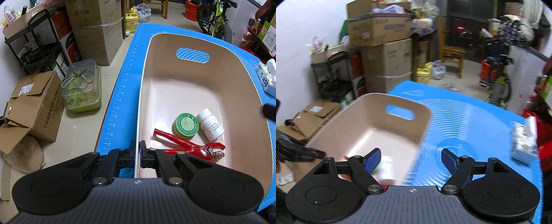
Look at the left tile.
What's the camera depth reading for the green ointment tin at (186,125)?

22.5 cm

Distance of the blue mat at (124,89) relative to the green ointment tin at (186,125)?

15.6 cm

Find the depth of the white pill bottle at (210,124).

21.1 cm

